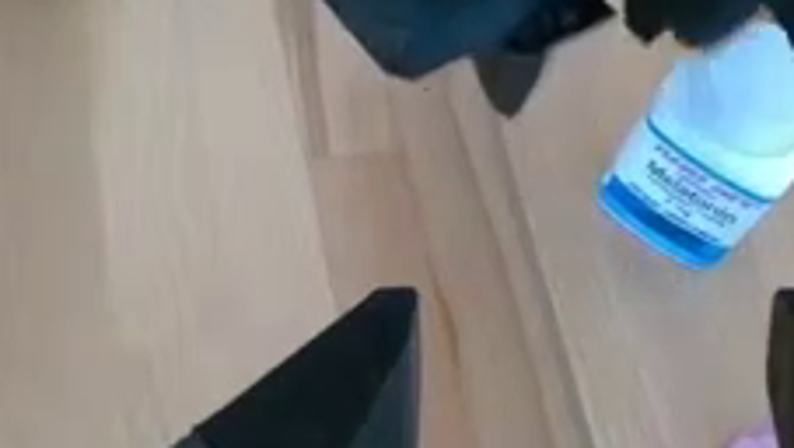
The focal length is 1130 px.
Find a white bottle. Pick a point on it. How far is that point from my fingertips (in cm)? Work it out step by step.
Where the fingertips would meet: pixel (588, 340), depth ≈ 10.9 cm
White bottle: pixel (715, 152), depth ≈ 33.6 cm
Forward = object depth − fingertip depth = 33.6 − 10.9 = 22.7 cm
Right of the fingertips ≈ 6.0 cm
Down from the fingertips ≈ -1.7 cm
Straight-line distance = √(forward² + right² + down²) = √(22.7² + 6.0² + (-1.7)²) = 23.5 cm
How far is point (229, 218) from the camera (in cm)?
51.9
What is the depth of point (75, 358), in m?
0.471
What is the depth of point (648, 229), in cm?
37.0
